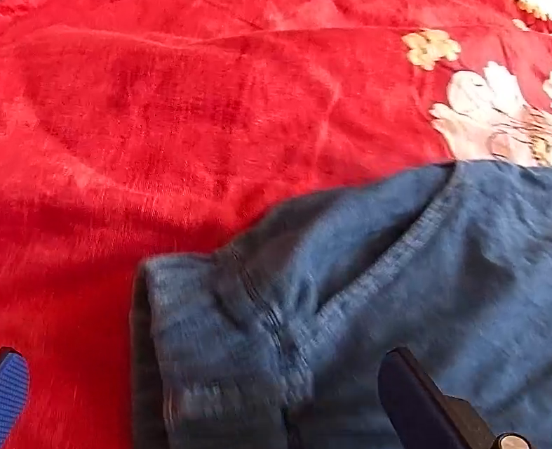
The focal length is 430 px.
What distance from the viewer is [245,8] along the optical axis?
0.822 ft

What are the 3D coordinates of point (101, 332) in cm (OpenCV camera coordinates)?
(-5.8, 3.7, 13.5)

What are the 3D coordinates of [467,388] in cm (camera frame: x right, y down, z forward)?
(6.7, 5.4, 12.9)

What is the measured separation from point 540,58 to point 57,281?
380 mm

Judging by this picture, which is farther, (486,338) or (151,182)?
(151,182)

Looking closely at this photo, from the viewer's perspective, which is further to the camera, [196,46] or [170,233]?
[196,46]

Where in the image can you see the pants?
[446,386]

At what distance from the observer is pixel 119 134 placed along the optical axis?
0.568 ft

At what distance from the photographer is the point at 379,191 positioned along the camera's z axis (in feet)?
0.50

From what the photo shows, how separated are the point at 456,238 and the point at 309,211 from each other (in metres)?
0.06

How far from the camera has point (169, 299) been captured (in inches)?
4.83

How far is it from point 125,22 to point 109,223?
0.473 ft

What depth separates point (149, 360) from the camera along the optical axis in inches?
4.91

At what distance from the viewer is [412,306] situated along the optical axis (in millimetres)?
140

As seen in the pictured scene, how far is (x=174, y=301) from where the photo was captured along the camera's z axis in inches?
4.82

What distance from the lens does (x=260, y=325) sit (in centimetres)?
12.3

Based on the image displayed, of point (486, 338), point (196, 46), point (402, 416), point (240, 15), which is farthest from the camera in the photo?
point (240, 15)

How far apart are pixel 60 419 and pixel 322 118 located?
16.4 cm
